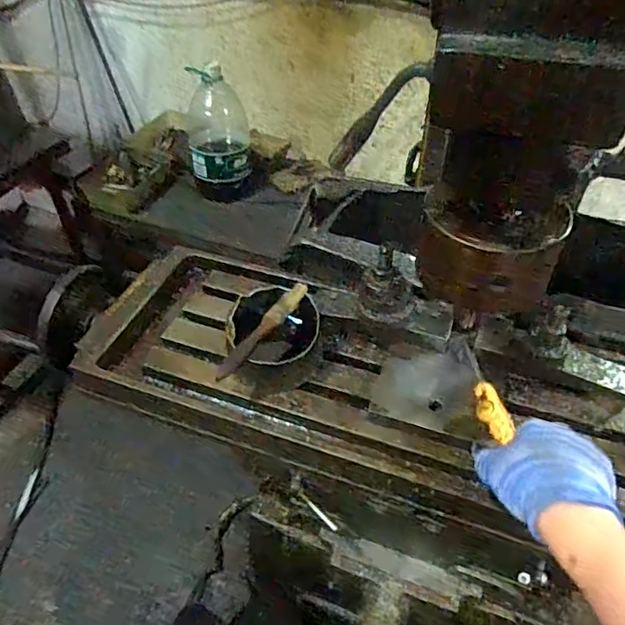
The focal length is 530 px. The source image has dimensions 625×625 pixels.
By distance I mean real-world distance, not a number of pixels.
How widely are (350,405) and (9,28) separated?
1.852 m

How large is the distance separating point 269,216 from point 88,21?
40.26 inches

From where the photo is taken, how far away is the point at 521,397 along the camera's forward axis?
57.3 cm

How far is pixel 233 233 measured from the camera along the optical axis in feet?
5.368

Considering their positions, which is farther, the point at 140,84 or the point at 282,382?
the point at 140,84

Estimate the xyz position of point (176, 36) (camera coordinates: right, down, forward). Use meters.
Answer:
(-0.457, -0.925, 1.790)

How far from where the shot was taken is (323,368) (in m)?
0.606

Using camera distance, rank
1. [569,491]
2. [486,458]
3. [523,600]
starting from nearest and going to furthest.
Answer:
1. [569,491]
2. [486,458]
3. [523,600]

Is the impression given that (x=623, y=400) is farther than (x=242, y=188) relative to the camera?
No

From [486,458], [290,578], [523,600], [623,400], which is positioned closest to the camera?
[486,458]

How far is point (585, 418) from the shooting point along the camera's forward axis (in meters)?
0.556

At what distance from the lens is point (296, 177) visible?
1.629 m

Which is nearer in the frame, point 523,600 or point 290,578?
point 523,600

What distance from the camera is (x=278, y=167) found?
1.602m

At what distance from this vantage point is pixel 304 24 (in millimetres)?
1592

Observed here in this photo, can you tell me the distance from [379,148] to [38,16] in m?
1.224

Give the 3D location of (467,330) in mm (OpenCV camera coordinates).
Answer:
(171, 20, 589)

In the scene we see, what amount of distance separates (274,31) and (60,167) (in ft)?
2.764

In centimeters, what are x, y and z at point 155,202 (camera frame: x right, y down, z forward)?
(-51.6, -36.1, 174.7)

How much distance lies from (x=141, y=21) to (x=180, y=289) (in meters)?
1.547

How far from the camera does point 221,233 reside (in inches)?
64.23

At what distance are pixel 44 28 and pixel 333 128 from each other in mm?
1051

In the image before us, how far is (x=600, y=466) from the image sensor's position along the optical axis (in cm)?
42.5
